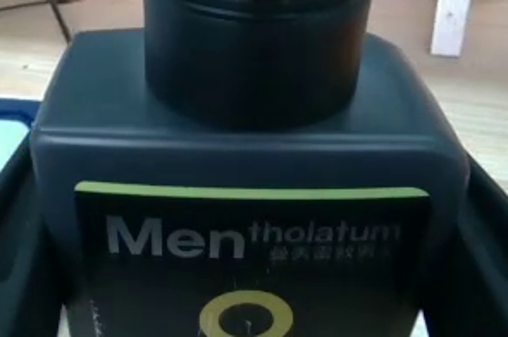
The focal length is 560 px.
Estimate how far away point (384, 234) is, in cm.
8.2
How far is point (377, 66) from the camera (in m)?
0.096
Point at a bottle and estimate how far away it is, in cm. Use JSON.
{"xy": [252, 160], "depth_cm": 7.7}
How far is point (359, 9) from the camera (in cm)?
7.5
